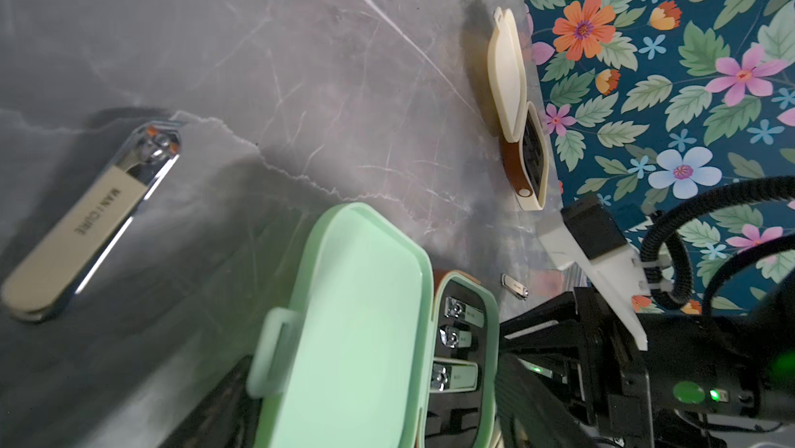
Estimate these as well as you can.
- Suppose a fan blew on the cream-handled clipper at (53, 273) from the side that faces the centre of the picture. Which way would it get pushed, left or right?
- left
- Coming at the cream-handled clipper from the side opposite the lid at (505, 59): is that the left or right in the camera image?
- left
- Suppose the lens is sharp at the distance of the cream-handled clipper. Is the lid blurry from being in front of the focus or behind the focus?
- behind the focus
